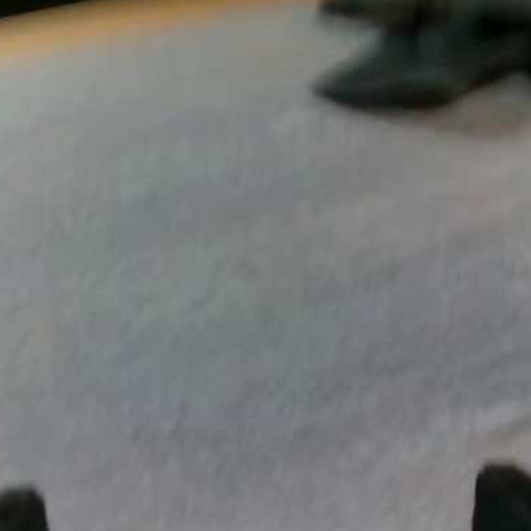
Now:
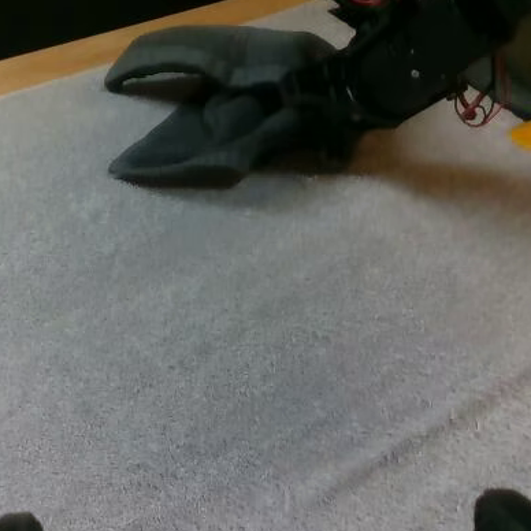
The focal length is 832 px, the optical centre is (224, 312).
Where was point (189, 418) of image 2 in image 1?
[369, 334]
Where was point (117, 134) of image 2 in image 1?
[323, 52]
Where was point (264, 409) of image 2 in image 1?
[449, 336]
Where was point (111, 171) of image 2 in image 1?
[313, 88]
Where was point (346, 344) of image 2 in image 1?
out of view
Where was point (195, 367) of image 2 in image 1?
[380, 286]
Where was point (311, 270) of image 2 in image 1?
[516, 202]
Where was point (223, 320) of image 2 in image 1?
[415, 244]
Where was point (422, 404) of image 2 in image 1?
out of view
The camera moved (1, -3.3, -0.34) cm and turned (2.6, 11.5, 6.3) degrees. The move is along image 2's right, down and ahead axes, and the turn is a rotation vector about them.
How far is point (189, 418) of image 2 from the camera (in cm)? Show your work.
In image 1: (369, 334)
Lens distortion: small
With the camera's turn undone = (369, 334) rotated by (-2.6, -11.5, -6.3) degrees = (205, 365)
Parallax in y = 365 - 418 = -53 px
Pixels from centre = 365 - 312 = 53 px
Depth = (focal length * move down - pixels from centre * move ahead) / parallax = (832 * (-3.3) - 53 * (-0.34)) / (-53) = (-2745.6 - (-18.02)) / (-53) = -2727.58 / (-53) = 51.5 cm
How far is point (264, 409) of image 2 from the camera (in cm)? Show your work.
In image 1: (449, 336)
Lens distortion: small
With the camera's turn undone = (449, 336) rotated by (-2.6, -11.5, -6.3) degrees = (281, 357)
Parallax in y = 357 - 409 = -52 px
Pixels from centre = 357 - 312 = 45 px
Depth = (focal length * move down - pixels from centre * move ahead) / parallax = (832 * (-3.3) - 45 * (-0.34)) / (-52) = (-2745.6 - (-15.3)) / (-52) = -2730.3 / (-52) = 52.5 cm
